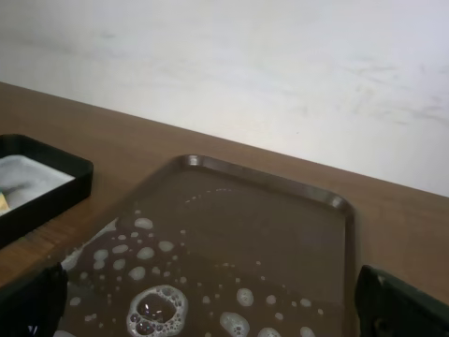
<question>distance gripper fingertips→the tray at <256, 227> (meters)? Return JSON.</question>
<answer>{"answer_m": 0.318}</answer>
